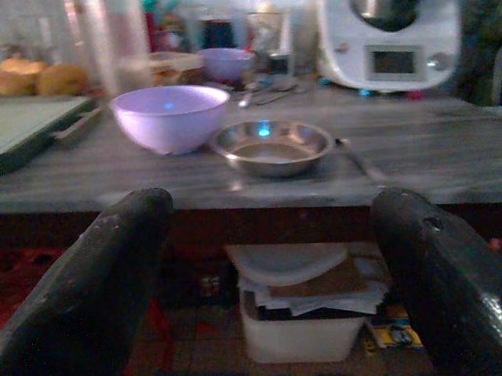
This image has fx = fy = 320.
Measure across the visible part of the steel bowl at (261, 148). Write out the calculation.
Real size: about 13.1 cm
Endpoints: (212, 148), (332, 148)
Apparent size = 332 - 212 = 120 px
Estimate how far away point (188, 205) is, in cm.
31.2
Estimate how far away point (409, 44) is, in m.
0.649
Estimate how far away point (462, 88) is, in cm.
89.1
